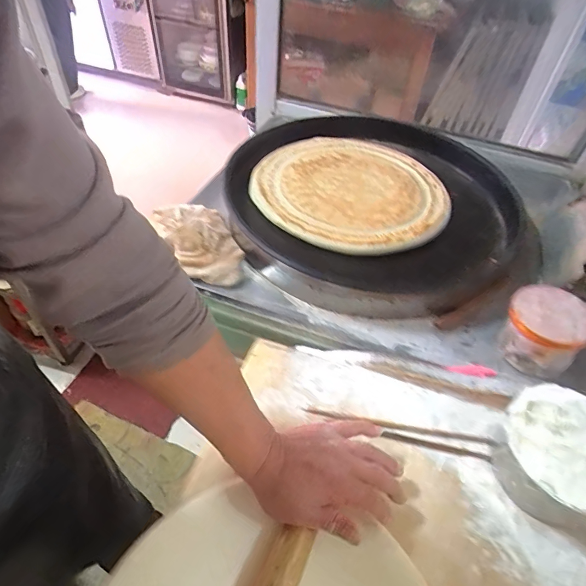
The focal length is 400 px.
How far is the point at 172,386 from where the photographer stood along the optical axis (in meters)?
0.35

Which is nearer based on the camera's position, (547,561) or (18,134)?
(18,134)

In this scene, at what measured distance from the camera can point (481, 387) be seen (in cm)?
51.0

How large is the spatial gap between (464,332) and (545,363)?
0.373 ft

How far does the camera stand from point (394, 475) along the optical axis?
1.387 feet

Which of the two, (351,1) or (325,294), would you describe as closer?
(325,294)

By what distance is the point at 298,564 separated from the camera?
373 mm

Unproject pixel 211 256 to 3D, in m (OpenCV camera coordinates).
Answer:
(-0.132, -0.059, 0.651)

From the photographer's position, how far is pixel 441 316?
625 millimetres

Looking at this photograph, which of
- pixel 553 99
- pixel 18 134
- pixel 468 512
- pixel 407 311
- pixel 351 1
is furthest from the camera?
pixel 351 1

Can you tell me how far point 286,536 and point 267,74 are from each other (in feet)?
3.44

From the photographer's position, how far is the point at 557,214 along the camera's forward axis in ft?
2.38

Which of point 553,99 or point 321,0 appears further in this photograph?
point 321,0

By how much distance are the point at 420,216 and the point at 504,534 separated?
1.668 ft

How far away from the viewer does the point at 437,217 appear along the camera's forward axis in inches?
28.52

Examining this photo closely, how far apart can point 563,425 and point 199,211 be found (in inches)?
24.54

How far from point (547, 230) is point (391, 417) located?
471 mm

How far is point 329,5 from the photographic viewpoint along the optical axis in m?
2.27

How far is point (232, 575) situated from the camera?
388mm

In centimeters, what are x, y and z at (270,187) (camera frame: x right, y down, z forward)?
(-4.2, -20.1, 77.2)

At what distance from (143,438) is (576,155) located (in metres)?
1.36

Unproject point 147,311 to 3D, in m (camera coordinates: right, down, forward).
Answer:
(-0.115, 0.014, 0.320)

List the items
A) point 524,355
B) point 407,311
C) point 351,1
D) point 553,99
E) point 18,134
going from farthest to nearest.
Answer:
point 351,1 → point 553,99 → point 407,311 → point 524,355 → point 18,134
